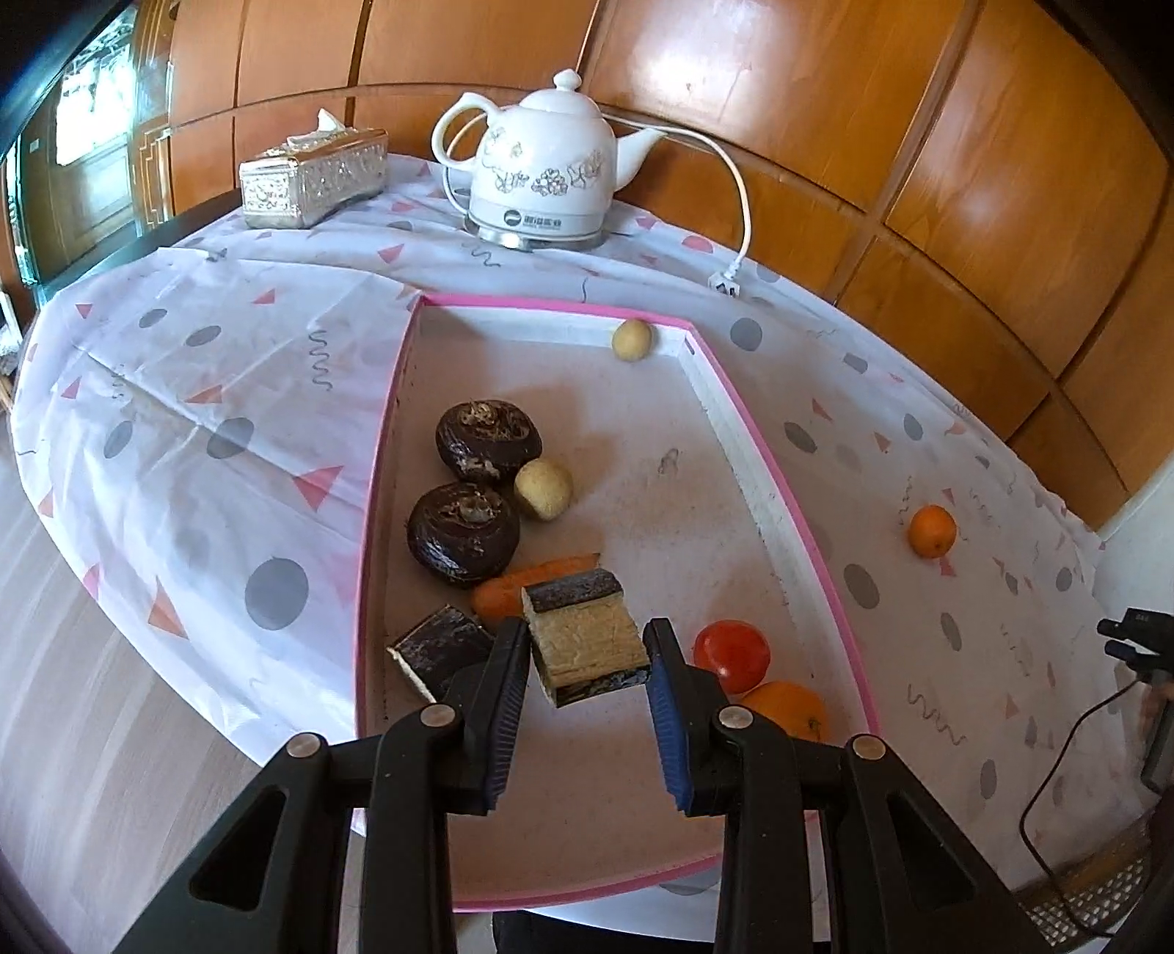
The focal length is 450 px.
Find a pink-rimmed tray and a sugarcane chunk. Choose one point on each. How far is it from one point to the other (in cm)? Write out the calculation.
Pink-rimmed tray: pixel (772, 473), depth ≈ 21.6 cm
Sugarcane chunk: pixel (588, 646), depth ≈ 10.0 cm
Gap in the image plane ≈ 10.8 cm
Depth gap = 21.6 − 10.0 = 11.6 cm
Total distance = √(gap in the image plane² + depth gap²) = √(10.8² + 11.6²) = 15.8 cm
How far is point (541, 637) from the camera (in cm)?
10.2
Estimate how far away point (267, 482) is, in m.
0.174
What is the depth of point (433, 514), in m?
0.158
